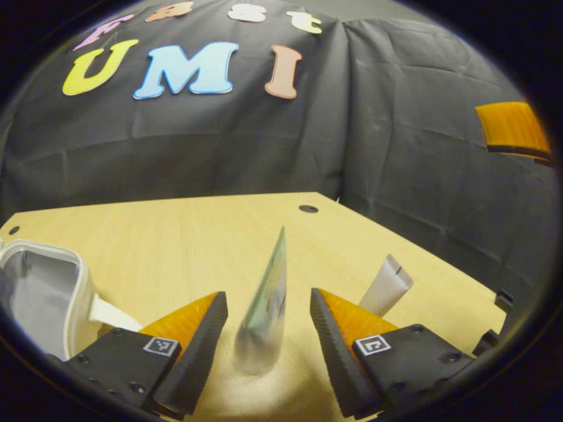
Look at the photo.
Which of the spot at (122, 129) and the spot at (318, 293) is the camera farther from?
The spot at (122, 129)

